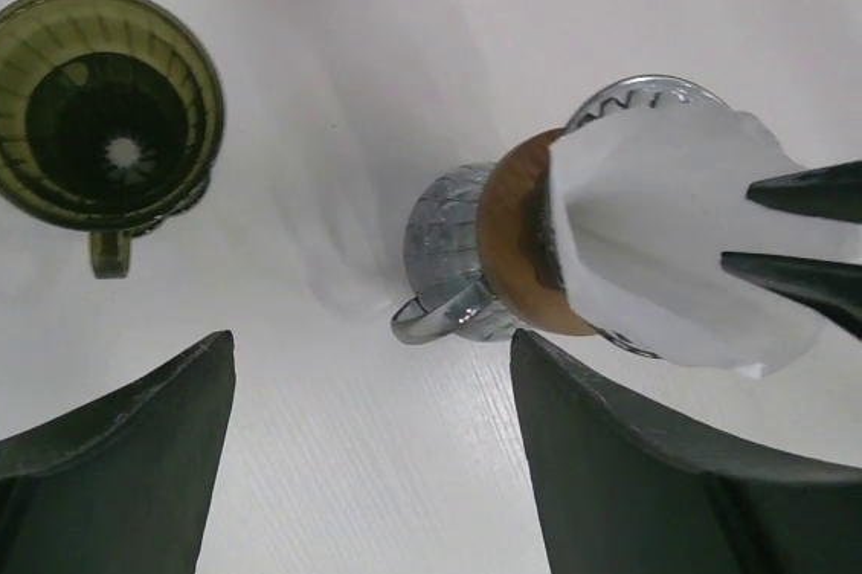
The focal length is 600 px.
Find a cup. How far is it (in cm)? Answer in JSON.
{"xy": [90, 103], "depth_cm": 29.8}
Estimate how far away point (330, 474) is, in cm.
35.0
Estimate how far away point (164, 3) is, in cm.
33.5
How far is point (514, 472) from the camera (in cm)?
38.1
